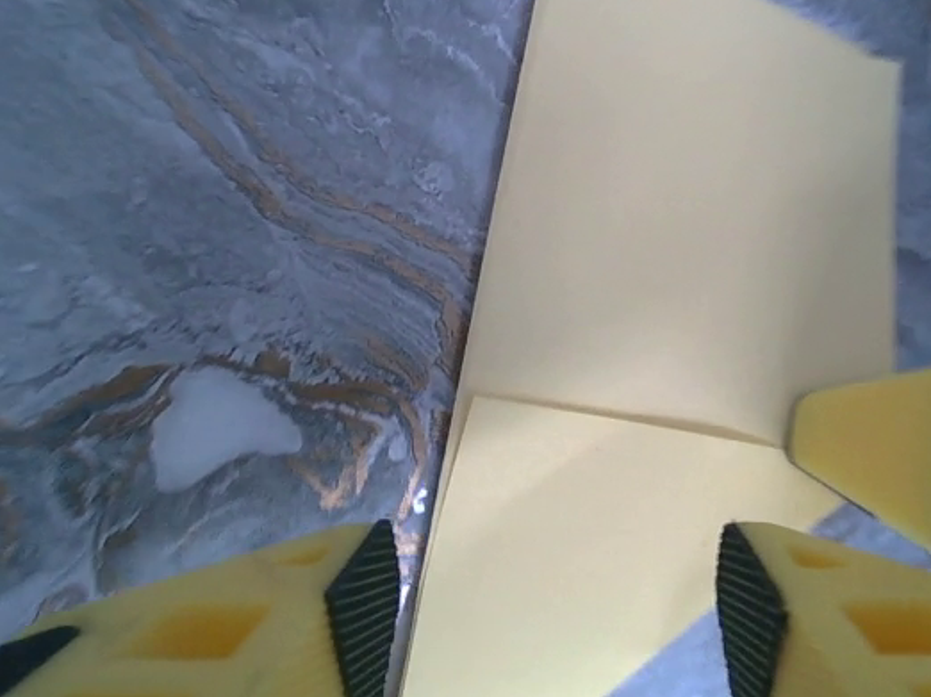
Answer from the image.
In the pointing direction, the distance still to close between the jaws and the yellow paper sheet at [580, 521] is four centimetres.
